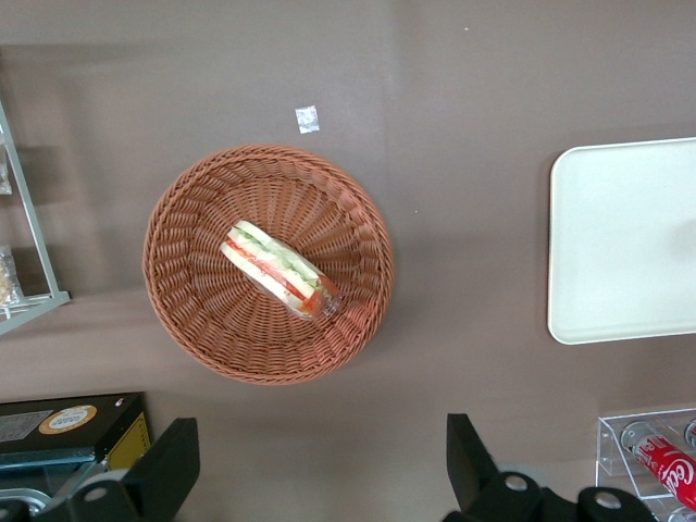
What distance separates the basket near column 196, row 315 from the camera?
542 mm
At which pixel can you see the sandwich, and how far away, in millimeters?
column 281, row 269, 454 mm
